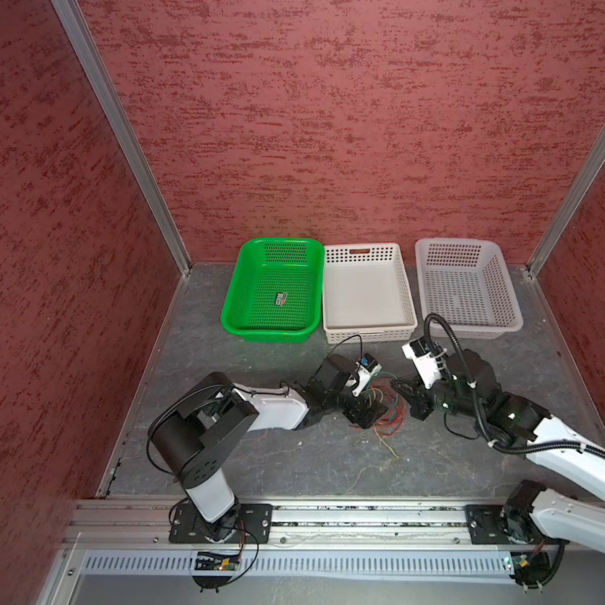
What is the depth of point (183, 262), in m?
1.249
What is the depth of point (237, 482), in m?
0.811
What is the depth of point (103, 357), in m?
0.853
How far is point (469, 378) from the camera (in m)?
0.564
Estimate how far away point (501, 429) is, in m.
0.564
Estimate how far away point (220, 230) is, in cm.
117.8
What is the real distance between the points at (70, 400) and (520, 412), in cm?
85.7
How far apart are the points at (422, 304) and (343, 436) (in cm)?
40.7
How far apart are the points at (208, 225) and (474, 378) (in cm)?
94.1
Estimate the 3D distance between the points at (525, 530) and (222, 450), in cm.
56.0
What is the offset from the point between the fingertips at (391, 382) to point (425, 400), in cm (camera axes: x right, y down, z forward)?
5.2, 1.3, -8.9
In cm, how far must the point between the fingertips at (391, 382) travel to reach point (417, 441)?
20.7
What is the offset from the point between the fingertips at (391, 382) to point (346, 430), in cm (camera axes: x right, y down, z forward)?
-9.4, 14.2, 11.9
